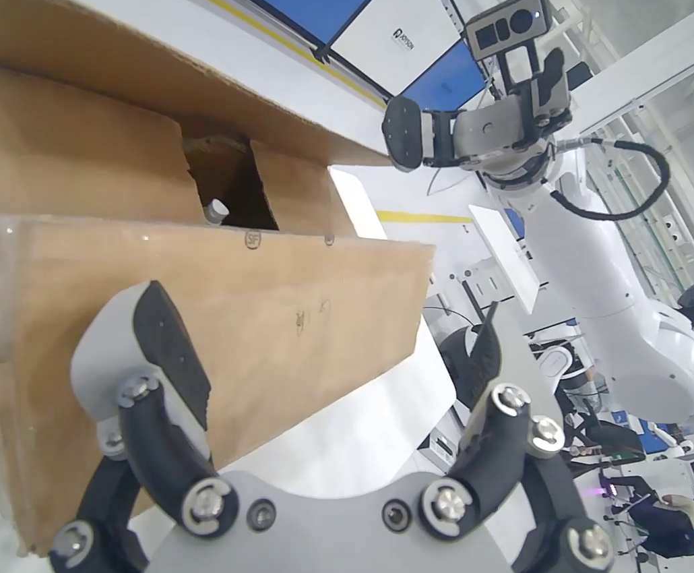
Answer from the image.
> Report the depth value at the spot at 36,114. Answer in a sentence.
The spot at 36,114 appears at a camera distance of 15.0 centimeters.
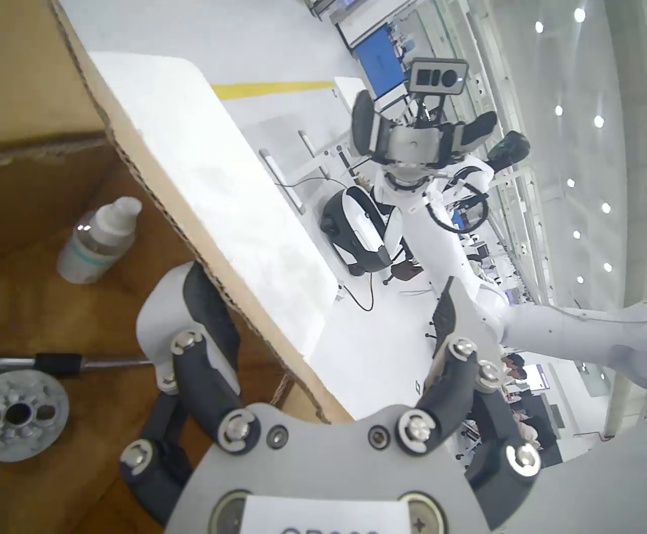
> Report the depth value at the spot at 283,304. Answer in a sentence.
The spot at 283,304 appears at a camera distance of 47.4 centimeters.
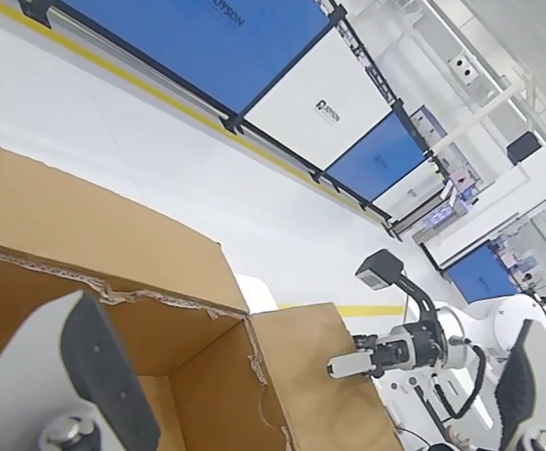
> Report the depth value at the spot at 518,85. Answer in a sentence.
The spot at 518,85 appears at a camera distance of 590.4 centimeters.
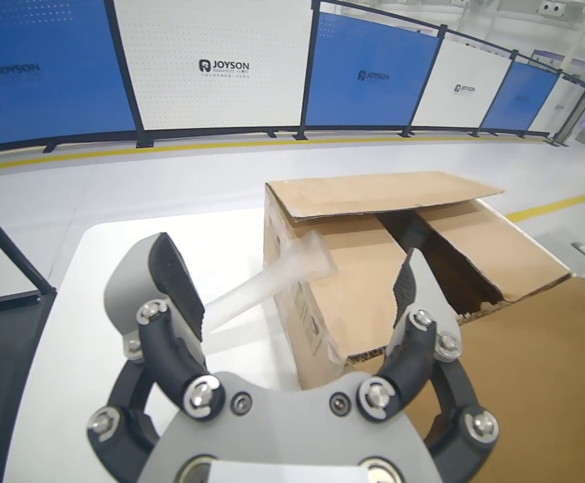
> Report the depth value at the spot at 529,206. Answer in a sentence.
The spot at 529,206 appears at a camera distance of 203.4 centimeters.
